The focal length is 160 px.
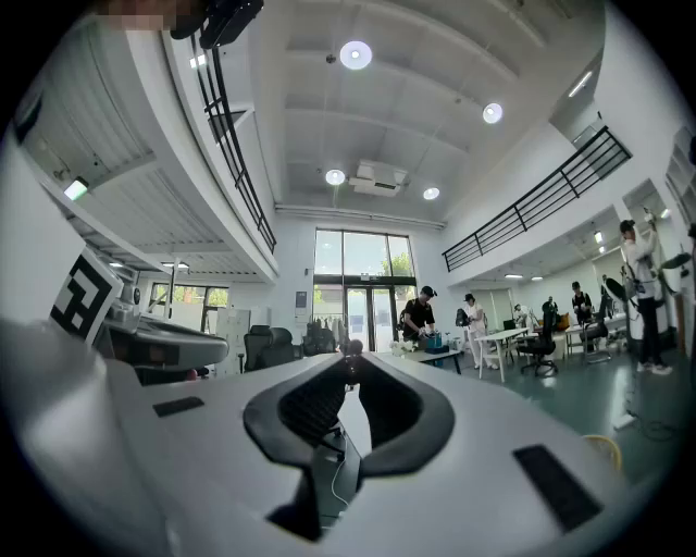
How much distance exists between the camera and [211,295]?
162.99 inches

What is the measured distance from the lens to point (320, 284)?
4.837m

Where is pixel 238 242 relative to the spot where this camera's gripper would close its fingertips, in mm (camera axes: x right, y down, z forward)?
(-1681, -542, 2027)

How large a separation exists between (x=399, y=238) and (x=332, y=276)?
299.6 cm

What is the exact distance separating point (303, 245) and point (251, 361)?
11.936 ft

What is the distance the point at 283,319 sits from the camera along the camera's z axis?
4.058 metres

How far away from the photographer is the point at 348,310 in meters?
4.841

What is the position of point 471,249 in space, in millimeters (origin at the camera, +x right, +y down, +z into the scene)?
(3759, -798, 4492)

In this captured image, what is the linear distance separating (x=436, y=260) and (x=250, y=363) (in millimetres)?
6098

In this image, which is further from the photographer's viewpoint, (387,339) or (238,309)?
(387,339)

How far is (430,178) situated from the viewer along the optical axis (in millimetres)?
4927

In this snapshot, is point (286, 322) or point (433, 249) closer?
point (286, 322)

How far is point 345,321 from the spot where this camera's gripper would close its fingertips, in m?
4.745

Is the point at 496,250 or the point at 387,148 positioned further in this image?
the point at 387,148

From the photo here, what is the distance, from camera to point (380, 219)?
546.3cm

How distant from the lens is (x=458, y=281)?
190.73 inches

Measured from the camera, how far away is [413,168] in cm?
463.5

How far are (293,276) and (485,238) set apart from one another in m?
5.678

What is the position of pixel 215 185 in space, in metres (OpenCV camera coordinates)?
(-1.576, -1.035, 1.433)

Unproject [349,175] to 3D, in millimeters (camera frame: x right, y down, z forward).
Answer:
(-87, -3300, 4971)

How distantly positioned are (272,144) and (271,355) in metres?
4.378

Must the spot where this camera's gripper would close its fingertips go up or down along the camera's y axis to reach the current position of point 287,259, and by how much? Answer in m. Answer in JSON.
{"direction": "up", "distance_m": 0.512}

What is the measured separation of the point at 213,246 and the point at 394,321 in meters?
4.994

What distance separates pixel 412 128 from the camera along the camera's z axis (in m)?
3.446

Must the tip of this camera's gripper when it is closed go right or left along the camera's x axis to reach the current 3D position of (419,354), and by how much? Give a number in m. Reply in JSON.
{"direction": "right", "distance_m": 0.897}
